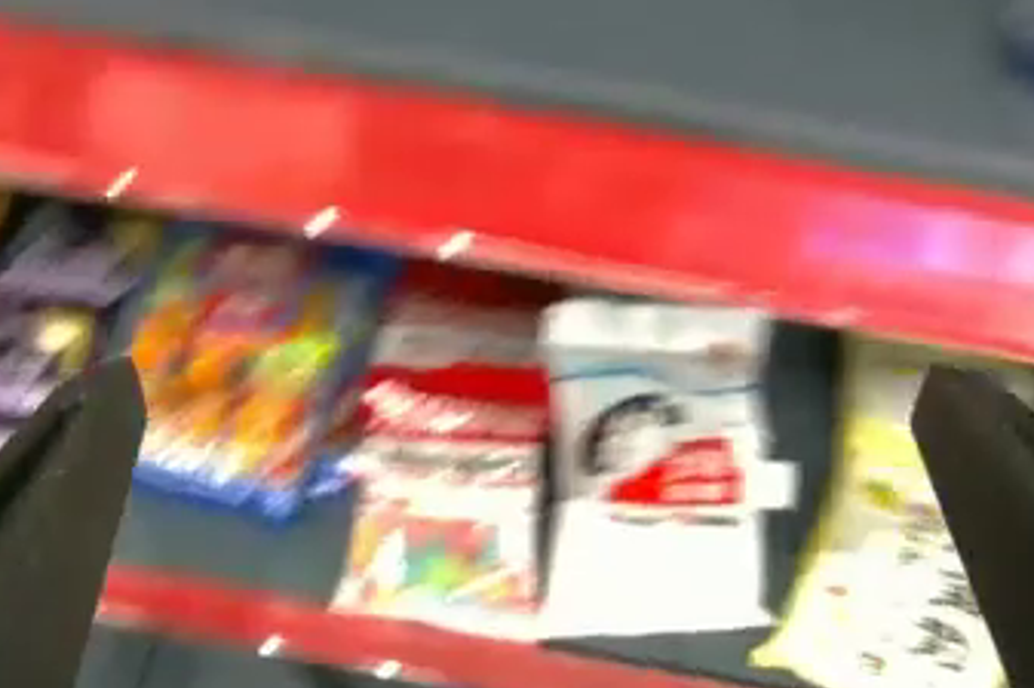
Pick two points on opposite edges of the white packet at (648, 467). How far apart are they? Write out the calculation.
Real span ≈ 15.4 cm
Opposite edges: (555, 466), (791, 469)
Span in pixels = √((791 − 555)² + (469 − 466)²) = 236 px
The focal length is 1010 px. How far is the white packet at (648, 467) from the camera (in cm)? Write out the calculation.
Depth = focal length × real span / span in pixels = 1010 × 15.4 / 236 = 65.9 cm
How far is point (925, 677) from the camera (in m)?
0.597
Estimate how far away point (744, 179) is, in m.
0.256
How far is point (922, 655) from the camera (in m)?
0.603
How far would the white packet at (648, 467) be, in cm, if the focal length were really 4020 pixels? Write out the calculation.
Depth = focal length × real span / span in pixels = 4020 × 15.4 / 236 = 262.3 cm
